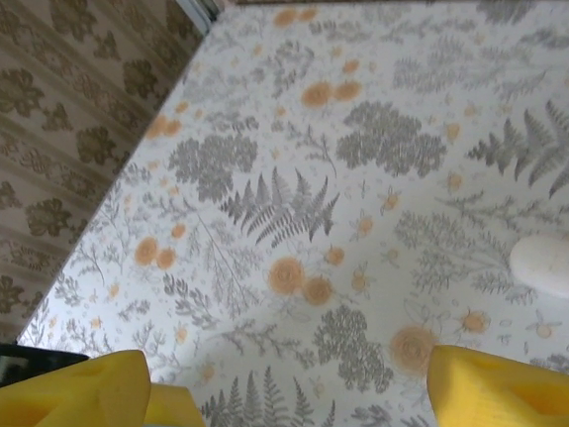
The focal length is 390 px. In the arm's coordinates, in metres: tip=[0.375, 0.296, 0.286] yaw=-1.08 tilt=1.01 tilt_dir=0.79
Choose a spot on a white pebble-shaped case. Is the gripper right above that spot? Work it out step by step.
White pebble-shaped case: pixel (556, 265)
Where the gripper would land: (433, 408)
Offset right in the image ≈ 0.109 m
Offset up in the image ≈ 0.090 m
Image right, in the arm's axes = (cos(yaw), sin(yaw)) = (cos(-1.08), sin(-1.08)) = (0.471, -0.882)
Image up, in the arm's axes = (-sin(yaw), cos(yaw)) = (0.882, 0.471)
Move = offset right × image right + offset up × image up = 0.109 × (0.471, -0.882) + 0.090 × (0.882, 0.471) = (0.131, -0.054) m
Target = tip + move = (0.375, 0.296) + (0.131, -0.054) = (0.506, 0.242) m
Length of the move = √(0.131² + (-0.054)²) = 0.142 m
Lined up (within 0.02 m)? 0.142 ≥ 0.02, so no
